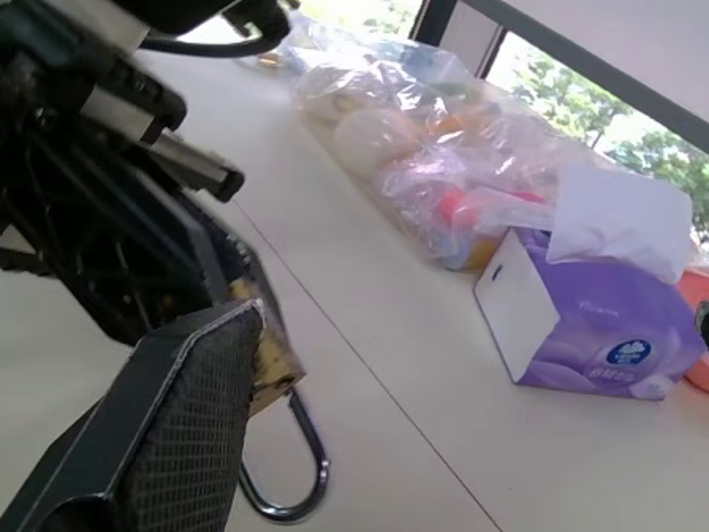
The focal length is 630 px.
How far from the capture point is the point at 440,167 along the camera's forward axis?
48.6 centimetres

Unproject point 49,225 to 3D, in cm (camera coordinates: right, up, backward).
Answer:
(-6.1, 0.8, -12.8)

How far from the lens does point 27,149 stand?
0.13 m

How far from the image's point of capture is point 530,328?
383mm

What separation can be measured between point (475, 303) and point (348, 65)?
0.28 metres

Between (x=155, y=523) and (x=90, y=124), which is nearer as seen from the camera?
(x=155, y=523)

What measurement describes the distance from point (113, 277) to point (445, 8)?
89.0cm

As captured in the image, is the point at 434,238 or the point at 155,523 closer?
the point at 155,523

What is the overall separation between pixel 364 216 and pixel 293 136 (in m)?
0.14

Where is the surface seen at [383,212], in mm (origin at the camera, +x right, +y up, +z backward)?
(25, 45, -533)

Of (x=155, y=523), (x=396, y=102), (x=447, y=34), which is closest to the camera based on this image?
(x=155, y=523)

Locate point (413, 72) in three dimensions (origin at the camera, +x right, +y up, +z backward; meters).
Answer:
(0.058, 0.187, -0.610)

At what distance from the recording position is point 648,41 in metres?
0.70

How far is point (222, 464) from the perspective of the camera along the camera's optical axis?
0.263 feet

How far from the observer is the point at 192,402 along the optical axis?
7.3cm

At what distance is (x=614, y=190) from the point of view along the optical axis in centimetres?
39.5

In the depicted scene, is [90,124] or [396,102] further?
[396,102]

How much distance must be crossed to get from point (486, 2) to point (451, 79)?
28.8cm

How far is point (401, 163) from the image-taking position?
0.51 m

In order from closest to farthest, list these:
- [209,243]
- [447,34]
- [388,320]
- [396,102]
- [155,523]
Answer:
[155,523], [209,243], [388,320], [396,102], [447,34]

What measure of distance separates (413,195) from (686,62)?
0.41m

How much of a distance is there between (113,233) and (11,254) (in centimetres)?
3.7

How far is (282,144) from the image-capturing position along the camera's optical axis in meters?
0.58
